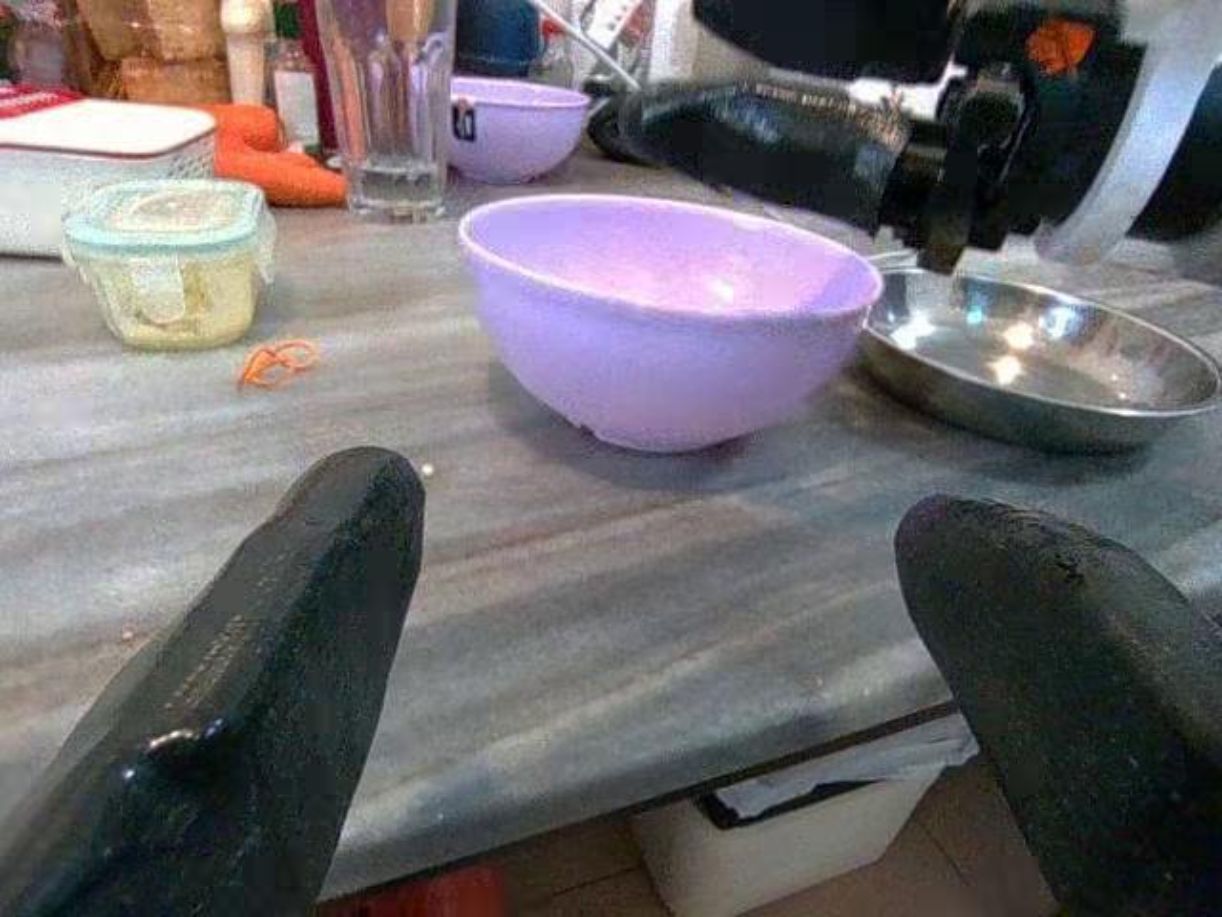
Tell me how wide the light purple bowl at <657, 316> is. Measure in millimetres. Approximately 121 mm.
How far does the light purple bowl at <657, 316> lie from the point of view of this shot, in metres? Approximately 0.213 m.
